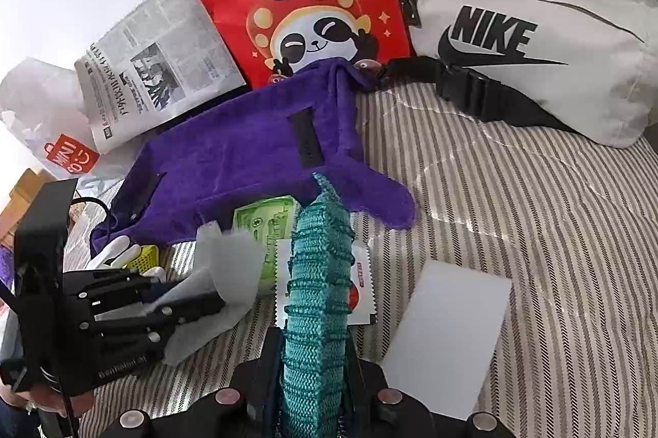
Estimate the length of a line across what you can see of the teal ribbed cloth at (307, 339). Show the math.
Real size ≈ 1.5 cm
Edge pixels: (285, 338), (345, 342)
Size in pixels = sqrt((345 - 285)^2 + (342 - 338)^2) = 60 px
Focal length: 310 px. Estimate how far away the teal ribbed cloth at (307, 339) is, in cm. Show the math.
Depth = focal length * real size / size in pixels = 310 * 1.5 / 60 = 7.8 cm
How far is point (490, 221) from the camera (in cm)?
19.0
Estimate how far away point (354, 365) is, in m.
0.090
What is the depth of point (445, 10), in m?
0.217
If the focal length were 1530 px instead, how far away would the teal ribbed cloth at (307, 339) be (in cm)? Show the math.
Depth = focal length * real size / size in pixels = 1530 * 1.5 / 60 = 38.2 cm
